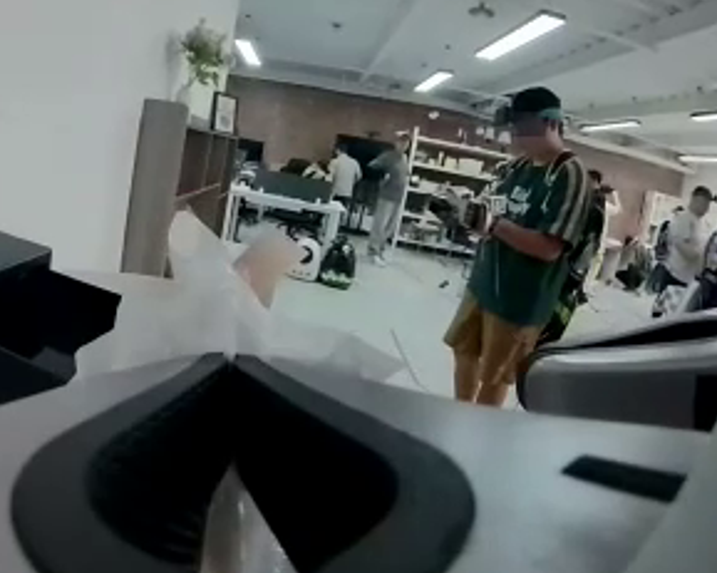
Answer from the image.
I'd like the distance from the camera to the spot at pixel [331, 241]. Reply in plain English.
In camera coordinates, the spot at pixel [331, 241] has a depth of 3.698 m.
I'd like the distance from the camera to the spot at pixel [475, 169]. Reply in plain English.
In camera coordinates, the spot at pixel [475, 169] has a depth of 4.757 m.
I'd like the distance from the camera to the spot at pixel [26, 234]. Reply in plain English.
In camera coordinates, the spot at pixel [26, 234] has a depth of 0.479 m.
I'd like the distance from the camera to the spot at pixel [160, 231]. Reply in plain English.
In camera coordinates, the spot at pixel [160, 231] has a depth of 0.928 m.
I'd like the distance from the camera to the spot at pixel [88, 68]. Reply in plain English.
In camera coordinates, the spot at pixel [88, 68] has a depth of 0.502 m.
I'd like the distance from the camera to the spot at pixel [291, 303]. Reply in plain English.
In camera coordinates, the spot at pixel [291, 303] has a depth of 3.073 m.
